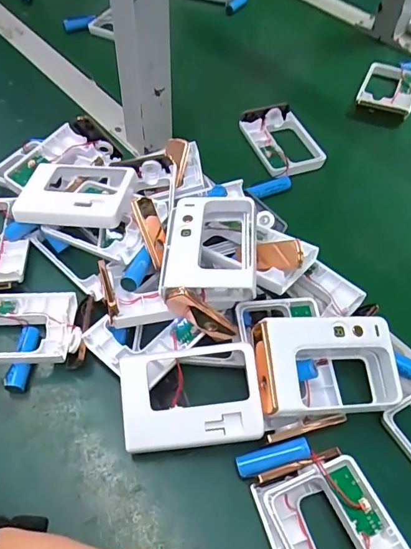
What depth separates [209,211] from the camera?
0.386 m

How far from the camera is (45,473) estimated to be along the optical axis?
1.031 feet

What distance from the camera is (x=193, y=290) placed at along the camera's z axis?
0.324m

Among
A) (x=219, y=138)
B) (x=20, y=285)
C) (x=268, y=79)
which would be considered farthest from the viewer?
(x=219, y=138)

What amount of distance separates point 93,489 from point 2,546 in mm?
104

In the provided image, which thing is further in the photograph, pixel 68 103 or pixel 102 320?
pixel 68 103

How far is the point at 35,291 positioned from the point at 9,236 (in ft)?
0.203

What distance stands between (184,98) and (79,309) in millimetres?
898

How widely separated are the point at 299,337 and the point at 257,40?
90.7cm

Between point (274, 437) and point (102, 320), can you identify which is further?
point (102, 320)

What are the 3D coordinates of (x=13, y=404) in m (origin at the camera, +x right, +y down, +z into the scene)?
(-0.145, 0.098, 0.347)

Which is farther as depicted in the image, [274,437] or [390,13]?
[390,13]

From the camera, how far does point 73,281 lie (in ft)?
1.304

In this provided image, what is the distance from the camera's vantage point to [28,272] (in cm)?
41.8

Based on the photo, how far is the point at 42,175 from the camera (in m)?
0.410

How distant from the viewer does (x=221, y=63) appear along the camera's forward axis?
1.088 m

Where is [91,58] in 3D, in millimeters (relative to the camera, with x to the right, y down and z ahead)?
(-188, -357, 762)

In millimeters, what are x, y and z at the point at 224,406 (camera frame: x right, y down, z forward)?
(13, 89, 311)

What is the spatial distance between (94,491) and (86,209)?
214 millimetres

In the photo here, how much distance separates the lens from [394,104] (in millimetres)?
571

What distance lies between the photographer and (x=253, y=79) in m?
1.121

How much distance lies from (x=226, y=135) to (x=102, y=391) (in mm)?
1016

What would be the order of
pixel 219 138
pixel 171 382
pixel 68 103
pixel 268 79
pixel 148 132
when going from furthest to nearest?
pixel 219 138
pixel 268 79
pixel 68 103
pixel 148 132
pixel 171 382
